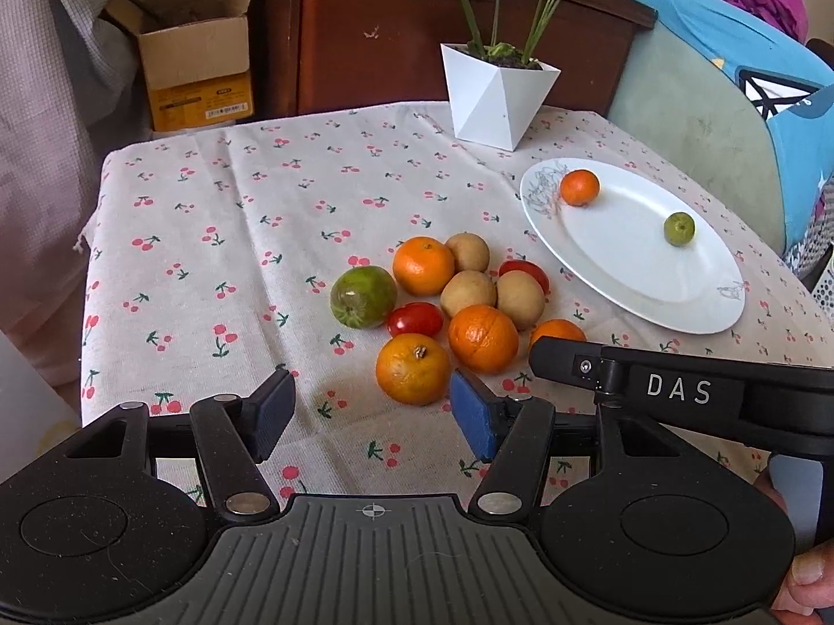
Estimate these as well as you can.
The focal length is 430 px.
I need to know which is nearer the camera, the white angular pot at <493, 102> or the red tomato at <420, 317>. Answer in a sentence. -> Of the white angular pot at <493, 102> and the red tomato at <420, 317>, the lower depth value goes to the red tomato.
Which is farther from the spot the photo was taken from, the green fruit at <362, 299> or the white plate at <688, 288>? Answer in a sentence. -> Seen from the camera, of the green fruit at <362, 299> and the white plate at <688, 288> the further one is the white plate.
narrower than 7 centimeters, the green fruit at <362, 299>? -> yes
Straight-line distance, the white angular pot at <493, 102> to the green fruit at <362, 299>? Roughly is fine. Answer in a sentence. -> Measured point to point, the white angular pot at <493, 102> and the green fruit at <362, 299> are 24 centimeters apart.
